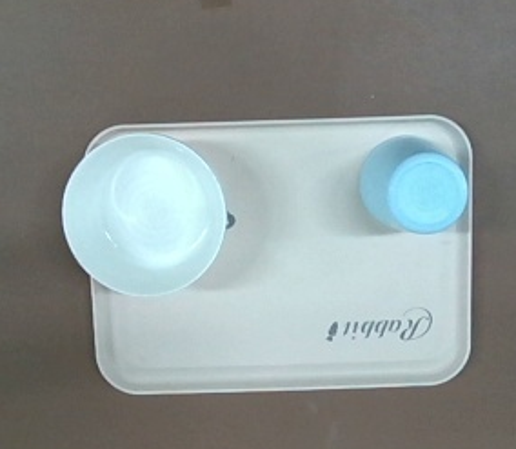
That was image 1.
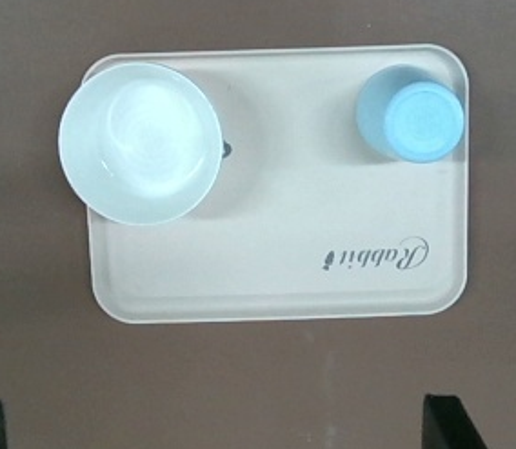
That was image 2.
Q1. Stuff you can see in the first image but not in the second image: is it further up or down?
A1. up

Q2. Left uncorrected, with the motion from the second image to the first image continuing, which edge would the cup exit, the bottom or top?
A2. bottom

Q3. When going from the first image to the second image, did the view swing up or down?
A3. down

